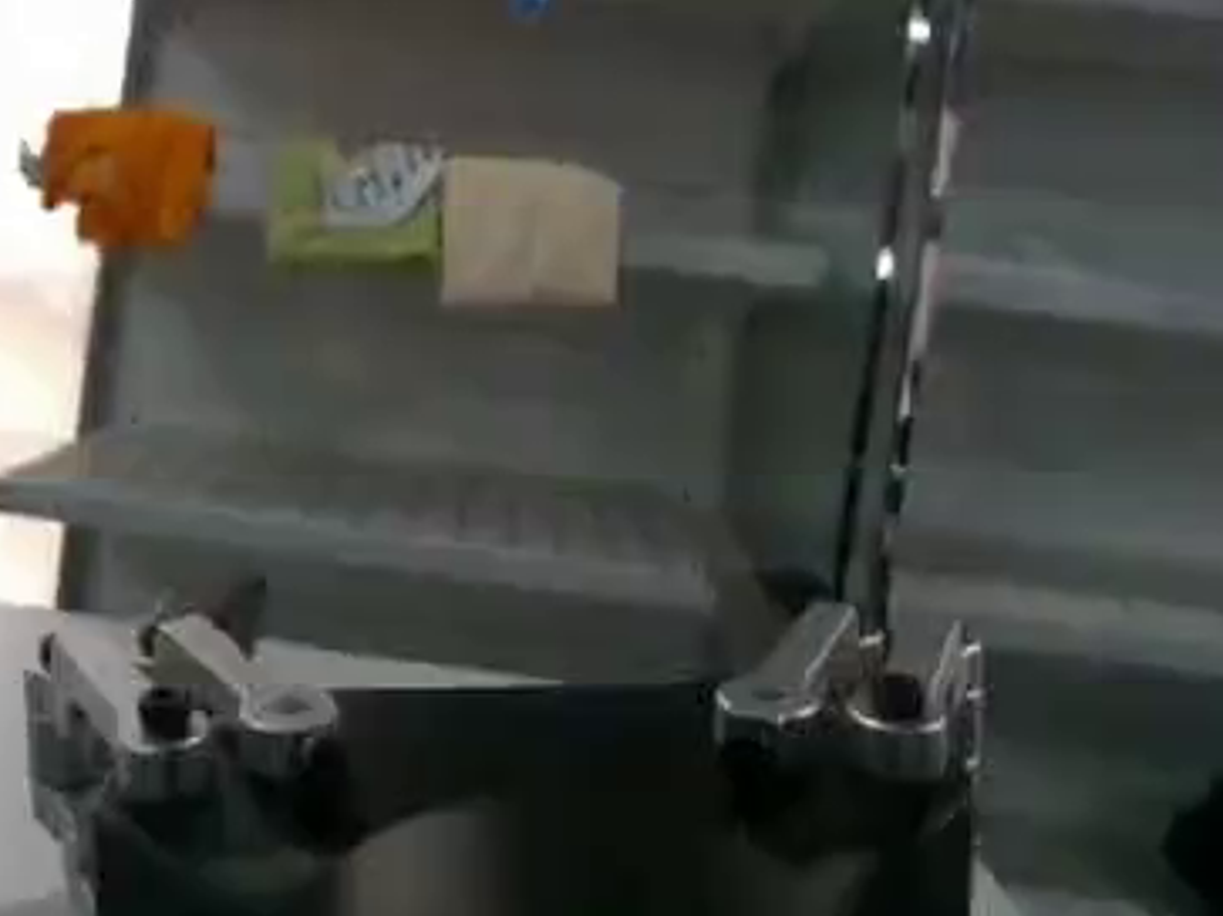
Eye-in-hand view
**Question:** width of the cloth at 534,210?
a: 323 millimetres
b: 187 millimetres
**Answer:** b

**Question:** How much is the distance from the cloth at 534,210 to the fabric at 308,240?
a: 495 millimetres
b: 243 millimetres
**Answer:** b

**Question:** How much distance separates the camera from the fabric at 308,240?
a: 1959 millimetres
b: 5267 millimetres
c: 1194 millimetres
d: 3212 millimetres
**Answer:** c

